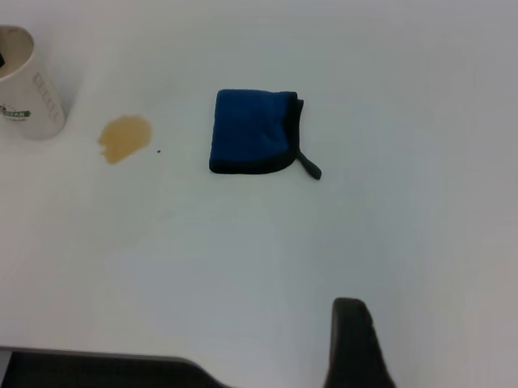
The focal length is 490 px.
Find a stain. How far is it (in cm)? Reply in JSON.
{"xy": [126, 137], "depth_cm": 60.8}
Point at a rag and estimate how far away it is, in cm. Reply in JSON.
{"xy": [252, 130], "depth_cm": 59.7}
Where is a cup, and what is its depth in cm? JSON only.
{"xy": [28, 105], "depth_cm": 55.2}
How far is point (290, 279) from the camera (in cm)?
50.2
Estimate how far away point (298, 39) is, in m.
0.687
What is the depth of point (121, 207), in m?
0.556
